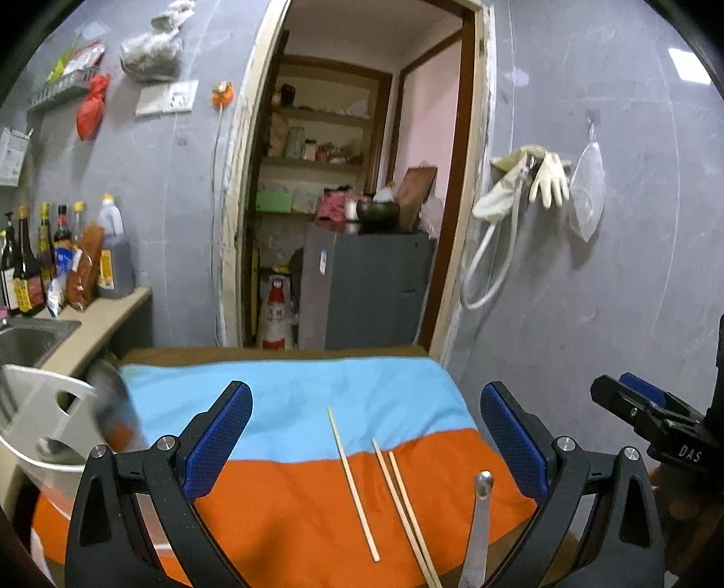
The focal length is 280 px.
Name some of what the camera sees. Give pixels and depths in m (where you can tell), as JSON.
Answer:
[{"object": "blue-and-orange cloth", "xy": [290, 407], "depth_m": 0.297}, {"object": "steel sink", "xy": [27, 335]}, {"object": "white slotted basket", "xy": [41, 421]}, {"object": "counter", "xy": [95, 317]}, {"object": "metal utensil handle", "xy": [480, 520]}, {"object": "grey cabinet", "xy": [362, 290], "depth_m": 1.186}]

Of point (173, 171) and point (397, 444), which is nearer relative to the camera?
point (397, 444)

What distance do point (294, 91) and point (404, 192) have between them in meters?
1.141

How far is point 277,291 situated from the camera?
162.7 centimetres

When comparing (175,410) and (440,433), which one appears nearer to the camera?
(175,410)

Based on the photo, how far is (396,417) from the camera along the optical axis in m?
0.314

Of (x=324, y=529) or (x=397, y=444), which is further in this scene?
(x=397, y=444)

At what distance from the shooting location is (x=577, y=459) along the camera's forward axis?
5.4 centimetres

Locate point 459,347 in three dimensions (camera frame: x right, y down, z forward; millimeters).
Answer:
(359, 156, 984)

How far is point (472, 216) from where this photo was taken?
81.2 centimetres

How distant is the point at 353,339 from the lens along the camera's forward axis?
126.8cm

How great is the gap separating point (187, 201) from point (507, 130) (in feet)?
3.299

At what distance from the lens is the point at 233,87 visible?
470mm

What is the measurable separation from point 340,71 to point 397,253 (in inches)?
59.41

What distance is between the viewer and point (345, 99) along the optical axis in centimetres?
167.0

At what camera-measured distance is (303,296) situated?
1516 millimetres

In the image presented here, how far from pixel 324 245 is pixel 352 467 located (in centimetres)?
103.5

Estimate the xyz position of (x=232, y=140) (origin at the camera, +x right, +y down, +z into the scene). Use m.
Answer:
(-0.318, -0.398, 0.533)
